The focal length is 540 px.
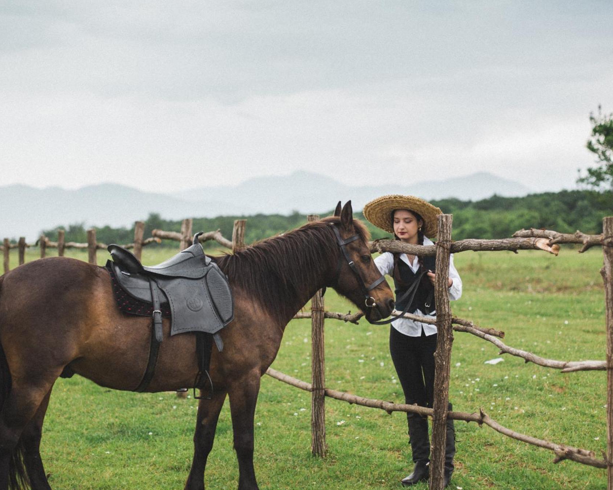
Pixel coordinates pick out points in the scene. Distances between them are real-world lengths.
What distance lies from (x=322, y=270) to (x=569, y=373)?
5365 mm

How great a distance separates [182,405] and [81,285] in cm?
397

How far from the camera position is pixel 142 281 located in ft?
12.1

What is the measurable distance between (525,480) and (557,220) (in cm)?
3089

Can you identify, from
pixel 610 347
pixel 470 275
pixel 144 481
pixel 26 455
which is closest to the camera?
pixel 610 347

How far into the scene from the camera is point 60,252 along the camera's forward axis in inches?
462

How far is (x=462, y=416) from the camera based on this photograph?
3950mm

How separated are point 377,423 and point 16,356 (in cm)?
393

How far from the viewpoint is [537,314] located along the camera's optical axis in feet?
40.9

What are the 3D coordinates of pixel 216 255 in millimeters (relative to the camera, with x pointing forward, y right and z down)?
(4359, -721, 87)

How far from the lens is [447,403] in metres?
4.07

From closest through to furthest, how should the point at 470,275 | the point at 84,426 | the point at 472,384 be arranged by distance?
1. the point at 84,426
2. the point at 472,384
3. the point at 470,275

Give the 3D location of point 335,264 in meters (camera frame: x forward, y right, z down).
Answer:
(4.15, 0.23, 0.15)

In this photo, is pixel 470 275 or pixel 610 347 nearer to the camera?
pixel 610 347

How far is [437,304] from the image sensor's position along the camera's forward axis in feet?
13.1

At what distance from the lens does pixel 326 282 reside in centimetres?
424

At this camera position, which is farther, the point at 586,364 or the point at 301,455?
the point at 301,455

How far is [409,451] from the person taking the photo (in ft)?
17.0

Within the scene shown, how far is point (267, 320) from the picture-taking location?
401 centimetres

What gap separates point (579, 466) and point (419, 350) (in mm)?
1775

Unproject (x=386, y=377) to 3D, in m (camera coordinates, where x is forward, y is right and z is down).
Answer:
(7.90, 1.17, 1.94)

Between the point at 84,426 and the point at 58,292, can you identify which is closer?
the point at 58,292

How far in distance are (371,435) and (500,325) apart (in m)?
6.55
